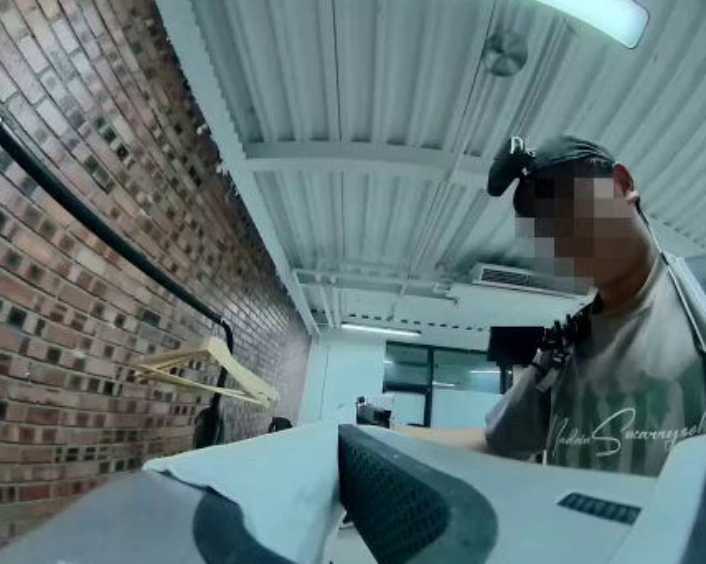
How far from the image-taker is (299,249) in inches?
110.85

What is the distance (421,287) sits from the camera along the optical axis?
3033 millimetres

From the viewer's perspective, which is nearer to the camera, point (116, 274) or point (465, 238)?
point (116, 274)

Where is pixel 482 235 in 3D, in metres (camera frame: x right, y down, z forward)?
(1.249, -0.466, 2.287)

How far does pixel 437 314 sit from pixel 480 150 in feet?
9.76

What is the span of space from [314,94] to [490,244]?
207.7 centimetres

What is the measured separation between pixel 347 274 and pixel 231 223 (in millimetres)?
1683

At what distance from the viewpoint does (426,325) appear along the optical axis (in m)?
4.49

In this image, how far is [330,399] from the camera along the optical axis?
3806 mm

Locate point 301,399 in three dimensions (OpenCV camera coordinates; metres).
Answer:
(-0.848, 1.954, 3.784)

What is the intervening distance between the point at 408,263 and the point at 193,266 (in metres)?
2.27

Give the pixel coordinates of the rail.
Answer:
[55, 192]

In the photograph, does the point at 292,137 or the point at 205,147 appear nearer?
the point at 205,147

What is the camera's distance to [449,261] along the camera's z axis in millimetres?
2732

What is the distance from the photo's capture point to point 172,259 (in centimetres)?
92.5

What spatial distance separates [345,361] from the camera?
4.11m

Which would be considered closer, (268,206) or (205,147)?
(205,147)

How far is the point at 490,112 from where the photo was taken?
1.28 meters
